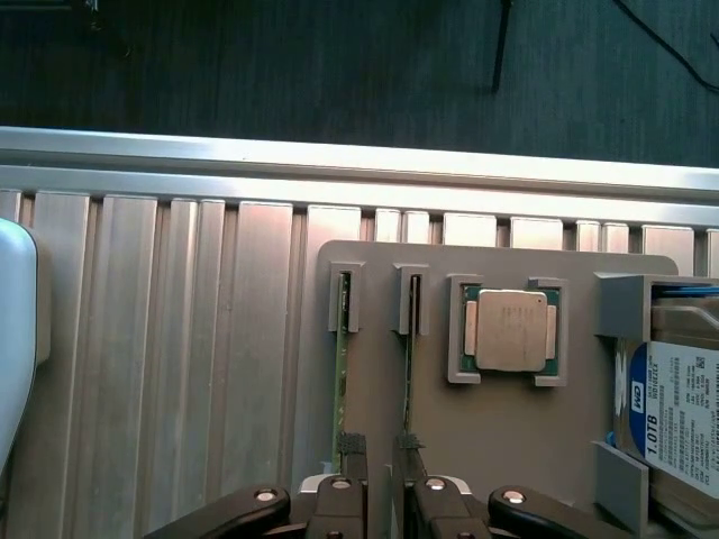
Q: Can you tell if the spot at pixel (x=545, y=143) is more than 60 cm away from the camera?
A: yep
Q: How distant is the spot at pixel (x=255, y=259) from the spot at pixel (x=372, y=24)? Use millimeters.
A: 1072 mm
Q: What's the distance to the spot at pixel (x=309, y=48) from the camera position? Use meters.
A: 1.107 m
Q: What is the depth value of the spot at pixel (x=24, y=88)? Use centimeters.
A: 107.9 cm
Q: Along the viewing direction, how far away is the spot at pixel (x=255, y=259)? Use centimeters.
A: 25.6 cm
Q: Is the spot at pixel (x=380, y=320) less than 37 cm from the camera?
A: yep
